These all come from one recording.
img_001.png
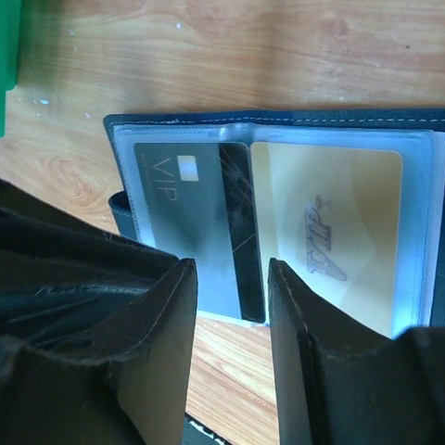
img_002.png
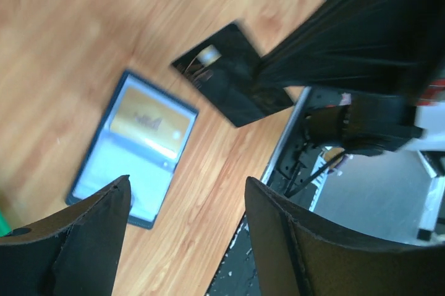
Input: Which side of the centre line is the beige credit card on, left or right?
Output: left
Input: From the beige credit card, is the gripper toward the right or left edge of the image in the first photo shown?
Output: left
